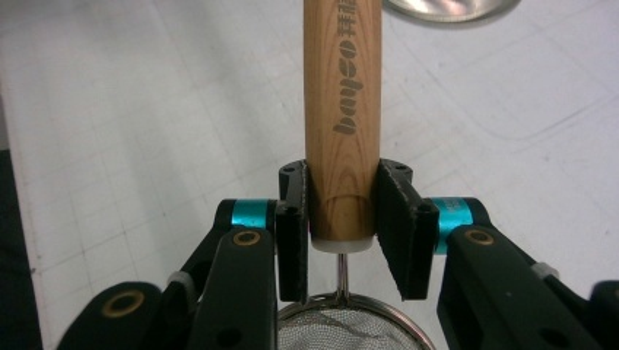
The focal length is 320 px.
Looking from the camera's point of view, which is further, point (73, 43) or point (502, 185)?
point (73, 43)

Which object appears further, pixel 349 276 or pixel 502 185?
pixel 502 185

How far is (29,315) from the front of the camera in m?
0.162

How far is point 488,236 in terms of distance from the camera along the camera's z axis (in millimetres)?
65

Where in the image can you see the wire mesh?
[354,331]

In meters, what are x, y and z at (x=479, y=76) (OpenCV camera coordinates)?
(0.120, -0.069, 0.222)

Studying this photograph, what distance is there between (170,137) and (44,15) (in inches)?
6.54

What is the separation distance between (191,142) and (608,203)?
25.2 centimetres

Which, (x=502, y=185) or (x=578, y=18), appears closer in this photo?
(x=502, y=185)

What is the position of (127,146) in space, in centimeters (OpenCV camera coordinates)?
(-11.6, -1.8, 20.2)

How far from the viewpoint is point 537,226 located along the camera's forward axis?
0.585 ft

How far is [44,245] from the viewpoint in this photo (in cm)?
17.7

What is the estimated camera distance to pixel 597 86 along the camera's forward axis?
21.8 centimetres

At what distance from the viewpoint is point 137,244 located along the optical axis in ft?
0.577

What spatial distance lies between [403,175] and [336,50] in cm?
3.6

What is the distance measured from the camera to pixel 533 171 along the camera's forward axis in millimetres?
192

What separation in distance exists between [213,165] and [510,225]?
17.7 cm

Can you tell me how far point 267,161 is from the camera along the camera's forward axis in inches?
7.74
